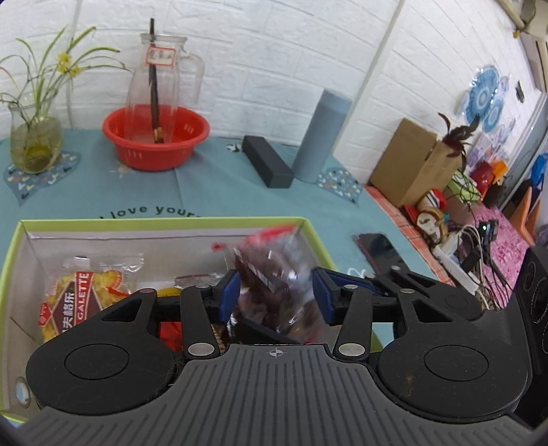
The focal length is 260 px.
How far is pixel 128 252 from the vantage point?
7.80 inches

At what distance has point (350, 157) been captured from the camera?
747mm

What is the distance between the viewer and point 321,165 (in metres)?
0.497

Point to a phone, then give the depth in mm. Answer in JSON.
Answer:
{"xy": [380, 252], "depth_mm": 402}

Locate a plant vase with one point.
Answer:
(34,144)

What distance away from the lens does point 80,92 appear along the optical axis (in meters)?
0.338

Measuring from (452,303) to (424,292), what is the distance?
0.023 m

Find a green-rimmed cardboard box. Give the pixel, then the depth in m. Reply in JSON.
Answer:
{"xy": [164, 221], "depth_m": 0.195}

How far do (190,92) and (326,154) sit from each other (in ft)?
0.913

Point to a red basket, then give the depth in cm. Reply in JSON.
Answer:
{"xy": [155, 156], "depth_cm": 34.3}

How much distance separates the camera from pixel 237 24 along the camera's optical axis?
382 mm

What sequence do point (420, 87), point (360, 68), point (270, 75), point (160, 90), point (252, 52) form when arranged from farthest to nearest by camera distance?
point (420, 87) → point (360, 68) → point (270, 75) → point (252, 52) → point (160, 90)

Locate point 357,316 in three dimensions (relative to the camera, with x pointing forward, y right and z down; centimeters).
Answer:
(7.8, 2.6, 3.4)

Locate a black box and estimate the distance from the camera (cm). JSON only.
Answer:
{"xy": [269, 161], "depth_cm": 46.2}

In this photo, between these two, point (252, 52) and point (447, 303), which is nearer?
point (447, 303)

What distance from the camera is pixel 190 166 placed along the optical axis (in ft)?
1.360

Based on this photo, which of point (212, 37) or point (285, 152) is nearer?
point (212, 37)

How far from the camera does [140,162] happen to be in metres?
0.347

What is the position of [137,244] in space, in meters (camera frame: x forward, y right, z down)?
(0.197, -0.124, 0.026)

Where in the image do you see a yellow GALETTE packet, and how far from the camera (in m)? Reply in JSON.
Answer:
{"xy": [82, 295], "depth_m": 0.144}

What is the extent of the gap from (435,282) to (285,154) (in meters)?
0.467

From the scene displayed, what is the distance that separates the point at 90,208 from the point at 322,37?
0.543 m

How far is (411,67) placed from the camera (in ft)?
1.888
